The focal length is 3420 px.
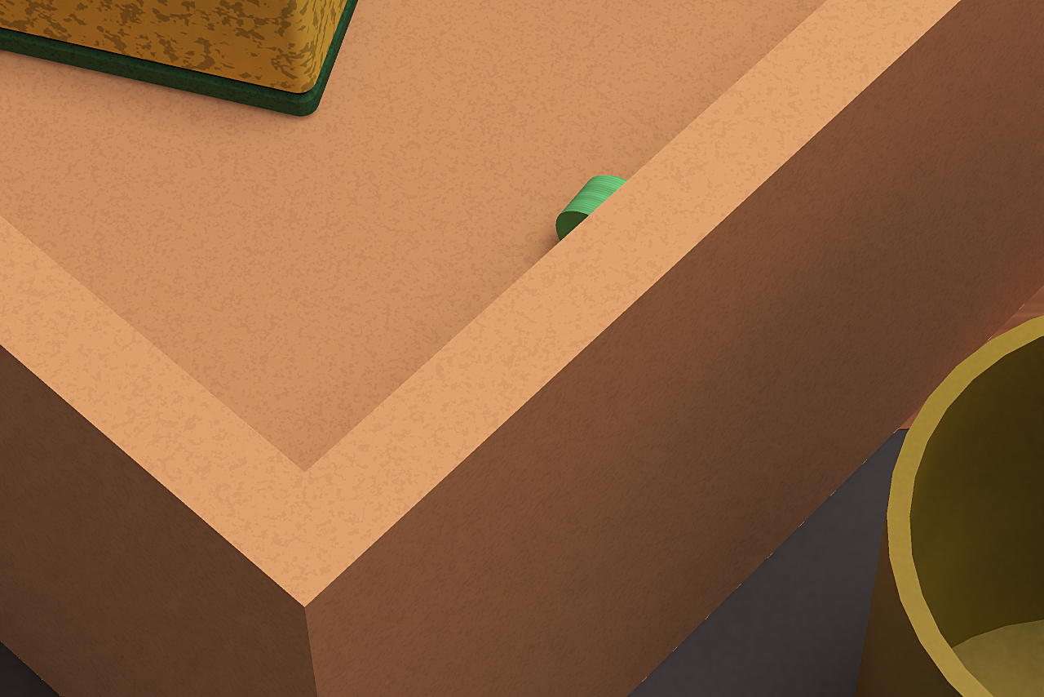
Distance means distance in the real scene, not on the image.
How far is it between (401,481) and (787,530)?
14.2 cm

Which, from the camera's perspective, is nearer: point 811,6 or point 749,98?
point 749,98

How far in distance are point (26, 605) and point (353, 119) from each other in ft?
0.39

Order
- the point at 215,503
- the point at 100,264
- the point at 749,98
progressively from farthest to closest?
the point at 100,264, the point at 749,98, the point at 215,503

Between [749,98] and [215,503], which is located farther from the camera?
[749,98]

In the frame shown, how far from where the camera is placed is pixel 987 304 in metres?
0.56

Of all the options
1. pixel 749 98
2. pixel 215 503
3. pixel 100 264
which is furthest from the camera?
pixel 100 264

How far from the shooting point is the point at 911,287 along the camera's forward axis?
528mm

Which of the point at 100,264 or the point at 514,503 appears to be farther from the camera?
the point at 100,264

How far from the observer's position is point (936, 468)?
0.48 meters

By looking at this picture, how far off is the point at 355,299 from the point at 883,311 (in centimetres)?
10.1

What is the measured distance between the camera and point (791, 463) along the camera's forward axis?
1.758 feet

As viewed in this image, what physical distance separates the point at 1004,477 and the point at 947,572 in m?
0.02

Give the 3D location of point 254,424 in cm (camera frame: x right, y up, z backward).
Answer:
(-4.4, -1.3, -56.8)

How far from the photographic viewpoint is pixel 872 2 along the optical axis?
1.529 feet

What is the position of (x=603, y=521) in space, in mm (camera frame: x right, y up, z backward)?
(11, -25, -485)

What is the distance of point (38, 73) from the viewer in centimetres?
60.5

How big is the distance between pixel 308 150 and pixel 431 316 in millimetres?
41

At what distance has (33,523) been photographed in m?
0.49

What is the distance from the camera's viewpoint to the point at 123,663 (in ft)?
1.65

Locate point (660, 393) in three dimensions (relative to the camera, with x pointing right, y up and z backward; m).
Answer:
(0.019, -0.006, -0.470)

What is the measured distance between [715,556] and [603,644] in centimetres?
2.7

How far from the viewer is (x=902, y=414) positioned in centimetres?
56.6
